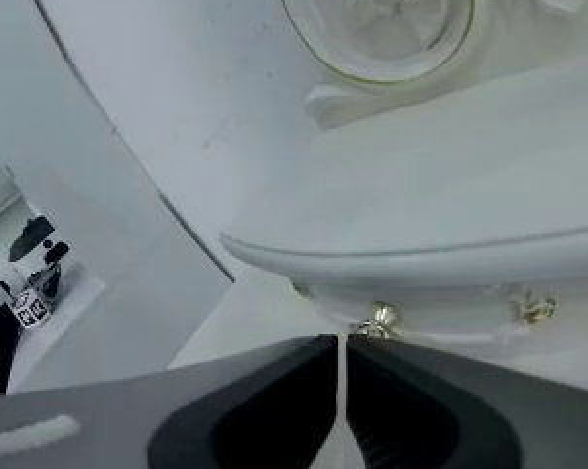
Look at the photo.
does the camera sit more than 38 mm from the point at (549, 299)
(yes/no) yes
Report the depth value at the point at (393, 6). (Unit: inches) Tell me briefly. From the lens, the point at (393, 6) is about 4.9 in away.
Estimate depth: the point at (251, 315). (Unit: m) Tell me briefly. In this image, the depth of the point at (251, 315) is roughly 0.265 m.
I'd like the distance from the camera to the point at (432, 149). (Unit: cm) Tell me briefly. The camera is separated from the point at (432, 149) by 11.4 cm.
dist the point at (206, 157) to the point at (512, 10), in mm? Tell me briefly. Measured point to point, the point at (206, 157) and the point at (512, 10) are 464 mm apart.
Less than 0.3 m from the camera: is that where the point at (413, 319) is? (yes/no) yes
